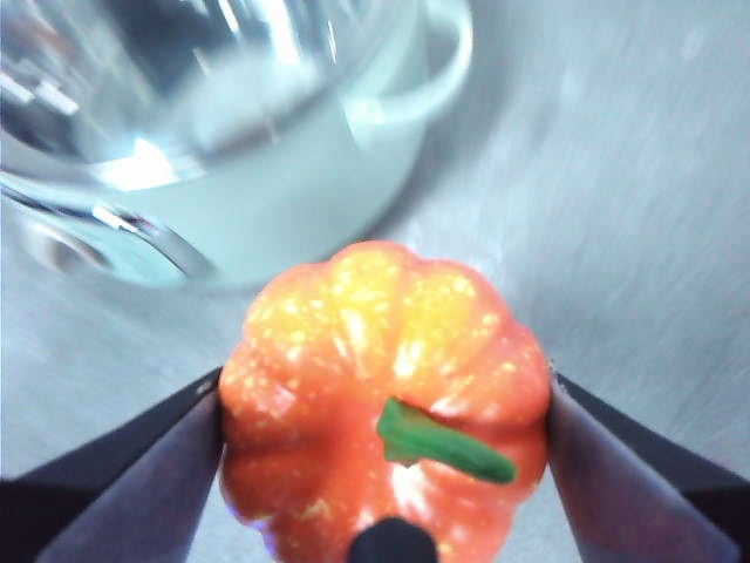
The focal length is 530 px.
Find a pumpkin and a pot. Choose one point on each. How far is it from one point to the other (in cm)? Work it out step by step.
Pumpkin: at (386, 400), depth ≈ 11.1 cm
Pot: at (236, 189), depth ≈ 22.3 cm
Gap in the image plane ≈ 8.9 cm
Depth gap = 22.3 - 11.1 = 11.2 cm
Distance = √(gap in the image plane² + depth gap²) = √(8.9² + 11.2²) = 14.3 cm
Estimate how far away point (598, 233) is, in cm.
32.6
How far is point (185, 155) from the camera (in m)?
0.206
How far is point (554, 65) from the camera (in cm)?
37.0
